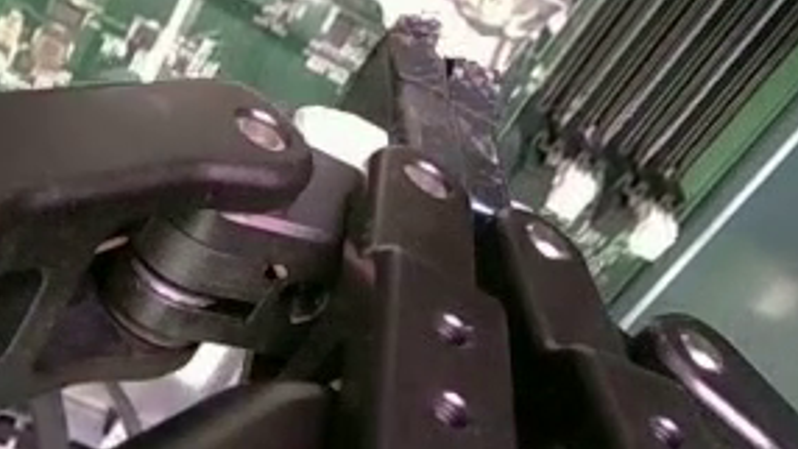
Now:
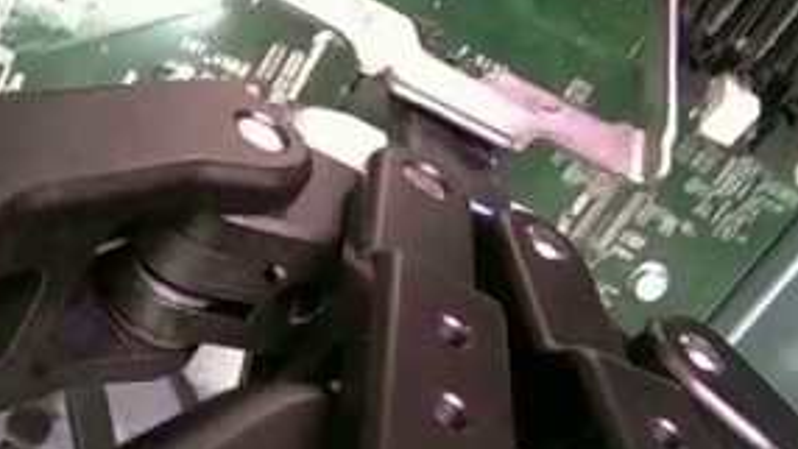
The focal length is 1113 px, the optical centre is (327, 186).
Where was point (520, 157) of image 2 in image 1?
hidden
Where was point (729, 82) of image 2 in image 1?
[571, 169]
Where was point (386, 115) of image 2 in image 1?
on the gripper
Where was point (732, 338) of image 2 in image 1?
hidden
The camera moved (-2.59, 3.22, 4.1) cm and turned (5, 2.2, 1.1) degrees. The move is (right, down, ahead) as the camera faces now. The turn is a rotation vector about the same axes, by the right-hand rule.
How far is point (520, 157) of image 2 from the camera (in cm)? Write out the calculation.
In image 1: hidden, so can't triangulate
Depth ≈ 20.8 cm
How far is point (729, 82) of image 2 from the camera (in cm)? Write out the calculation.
In image 1: (571, 169)
Lens distortion: small
Without the rotation = (571, 169) rotated by (-5, -2.2, -1.1) degrees = (528, 262)
Parallax in x = 528 − 729 = -201 px
Pixels from centre = 528 − 327 = 201 px
Depth = (focal length × move right − pixels from centre × move ahead) ÷ parallax = (1113 × (-2.59) − 201 × 4.1) ÷ (-201) = (-2882.67 − 824.1) ÷ (-201) = -3706.77 ÷ (-201) = 18.4 cm
